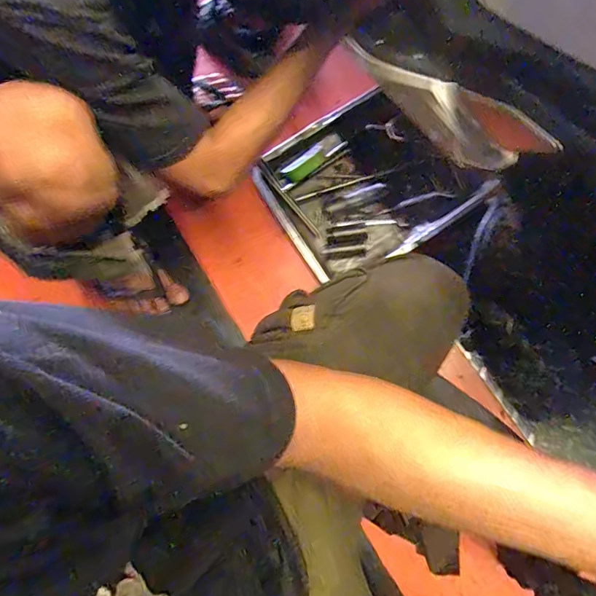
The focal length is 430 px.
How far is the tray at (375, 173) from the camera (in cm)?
79.8
